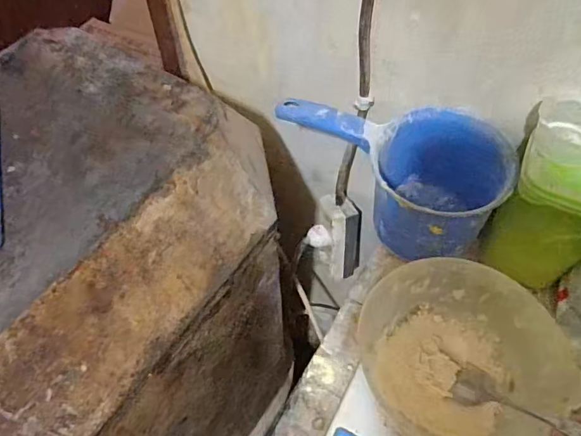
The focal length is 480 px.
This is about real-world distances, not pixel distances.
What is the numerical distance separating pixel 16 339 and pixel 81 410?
79mm

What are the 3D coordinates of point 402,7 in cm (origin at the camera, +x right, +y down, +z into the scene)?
(10.7, -20.3, 46.1)

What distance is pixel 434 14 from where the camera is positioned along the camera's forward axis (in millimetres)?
451

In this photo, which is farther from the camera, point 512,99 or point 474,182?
point 474,182

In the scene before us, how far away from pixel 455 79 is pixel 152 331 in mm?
383

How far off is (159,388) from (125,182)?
200 mm

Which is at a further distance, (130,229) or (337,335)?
(337,335)

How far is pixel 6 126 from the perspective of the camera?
45.5 centimetres

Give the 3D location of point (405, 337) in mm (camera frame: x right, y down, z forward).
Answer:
(110, 114, 457)

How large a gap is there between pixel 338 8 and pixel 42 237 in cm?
35.3

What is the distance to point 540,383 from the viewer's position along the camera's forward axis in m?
0.43

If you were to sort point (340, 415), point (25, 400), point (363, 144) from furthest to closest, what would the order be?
point (363, 144), point (340, 415), point (25, 400)

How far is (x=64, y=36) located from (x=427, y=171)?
449 millimetres

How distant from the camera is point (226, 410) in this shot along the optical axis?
704mm

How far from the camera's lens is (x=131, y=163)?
1.437 feet

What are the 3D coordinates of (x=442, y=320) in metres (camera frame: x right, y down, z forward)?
(0.148, 0.100, 0.465)

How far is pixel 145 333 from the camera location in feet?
1.37

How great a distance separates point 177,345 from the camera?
0.45 metres

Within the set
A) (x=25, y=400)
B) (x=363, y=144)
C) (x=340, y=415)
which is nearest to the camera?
(x=25, y=400)

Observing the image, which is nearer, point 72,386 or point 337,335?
point 72,386

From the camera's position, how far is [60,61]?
0.52m

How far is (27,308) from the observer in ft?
1.17

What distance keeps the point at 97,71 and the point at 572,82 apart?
1.514 feet
